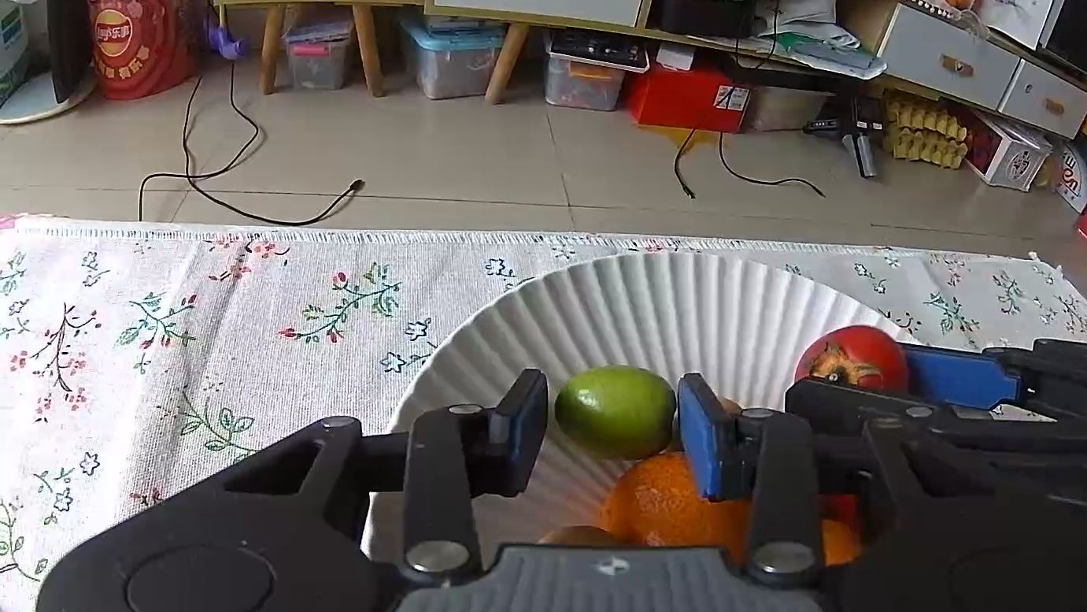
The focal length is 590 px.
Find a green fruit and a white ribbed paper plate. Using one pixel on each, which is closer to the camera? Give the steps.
Green fruit: pixel (619, 409), depth ≈ 14.9 cm
White ribbed paper plate: pixel (671, 314), depth ≈ 20.3 cm
Depths: 14.9 < 20.3
Closer: green fruit
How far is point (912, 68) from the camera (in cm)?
113.9
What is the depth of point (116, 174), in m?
0.678
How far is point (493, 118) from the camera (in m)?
1.021
